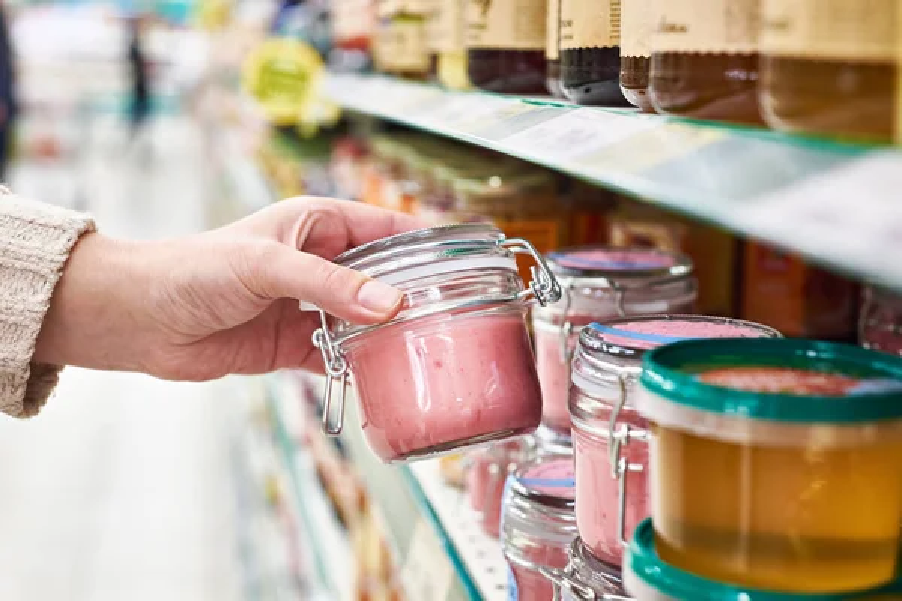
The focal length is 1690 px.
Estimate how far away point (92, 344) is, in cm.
92.7
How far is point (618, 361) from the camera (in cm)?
64.3
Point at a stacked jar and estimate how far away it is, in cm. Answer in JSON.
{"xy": [621, 421], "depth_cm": 64.2}
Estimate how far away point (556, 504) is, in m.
0.748
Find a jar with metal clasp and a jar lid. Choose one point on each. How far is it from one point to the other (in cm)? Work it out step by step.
Jar with metal clasp: at (441, 344), depth ≈ 71.5 cm
Jar lid: at (641, 338), depth ≈ 64.7 cm
Offset across the image ≈ 7.7 cm
Depth offset = 71.5 − 64.7 = 6.8 cm
Straight-line distance = √(offset across the image² + depth offset²) = √(7.7² + 6.8²) = 10.3 cm
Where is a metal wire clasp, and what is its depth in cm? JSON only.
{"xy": [620, 460], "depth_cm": 61.9}
